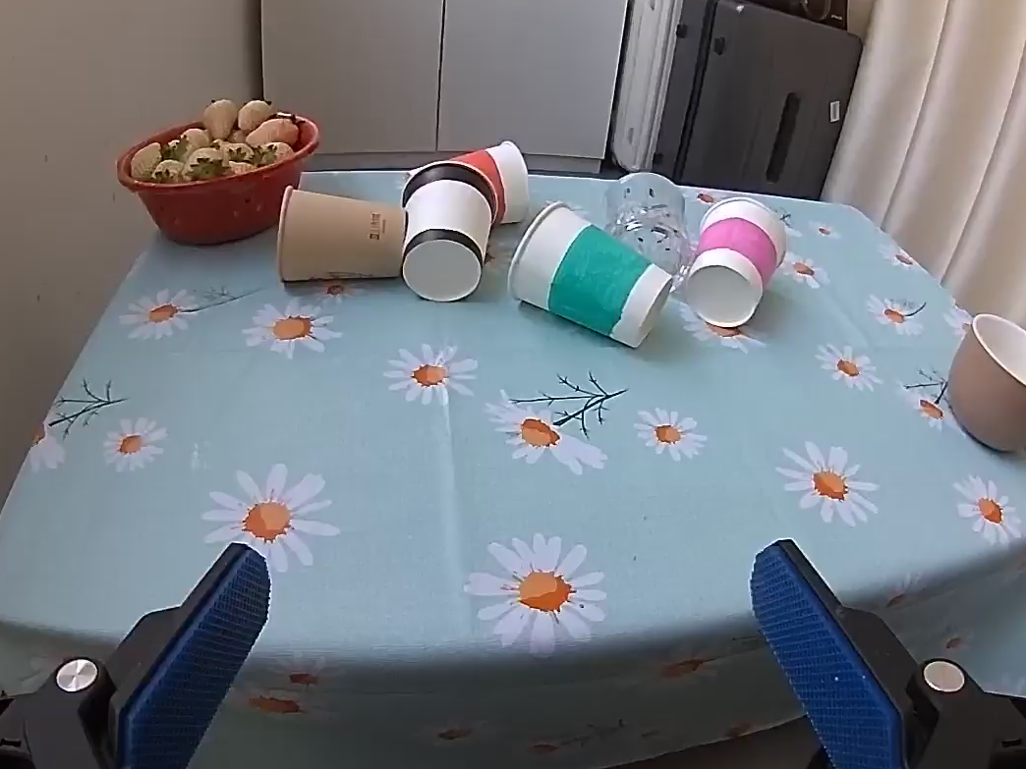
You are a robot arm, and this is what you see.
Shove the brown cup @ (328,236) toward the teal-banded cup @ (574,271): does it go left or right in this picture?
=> right
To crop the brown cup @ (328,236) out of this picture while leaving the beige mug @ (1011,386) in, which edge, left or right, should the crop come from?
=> left
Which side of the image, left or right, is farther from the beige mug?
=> left
